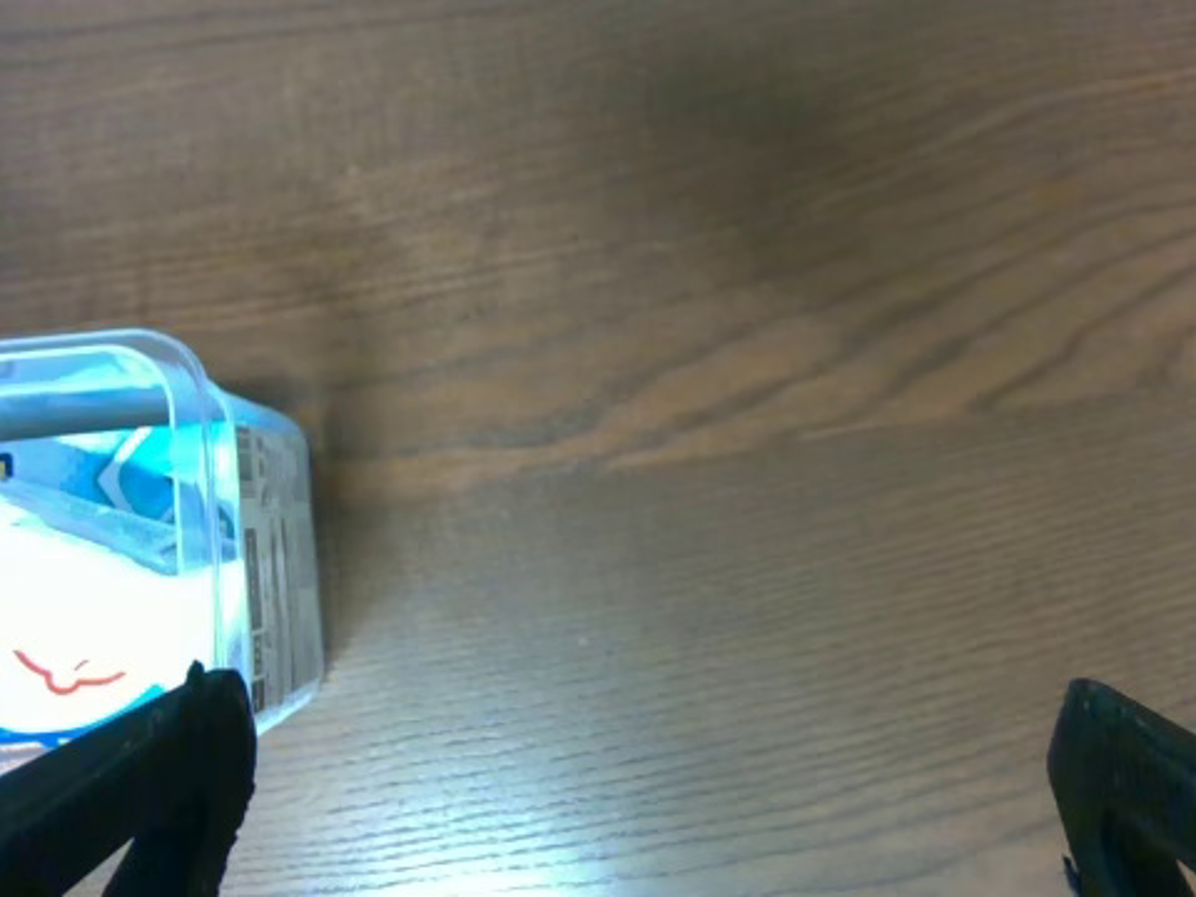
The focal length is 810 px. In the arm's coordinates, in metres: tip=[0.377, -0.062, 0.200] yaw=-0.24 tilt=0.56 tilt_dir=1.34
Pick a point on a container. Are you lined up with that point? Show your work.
Container: at (90, 414)
Where the gripper would land: (655, 610)
Gap right in the image ≈ -0.191 m
Gap up in the image ≈ 0.066 m
Image right, in the arm's axes = (cos(yaw), sin(yaw)) = (cos(-0.24), sin(-0.24)) = (0.971, -0.238)
Image up, in the arm's axes = (-sin(yaw), cos(yaw)) = (0.238, 0.971)
Move = gap right * image right + gap up * image up = -0.191 * (0.971, -0.238) + 0.066 * (0.238, 0.971) = (-0.170, 0.110) m
New position = tip + move = (0.377, -0.062) + (-0.170, 0.110) = (0.207, 0.048) m
Distance to move = sqrt((-0.170)^2 + 0.110^2) = 0.202 m
Lined up (within 0.02 m)? 0.202 >= 0.02, so no
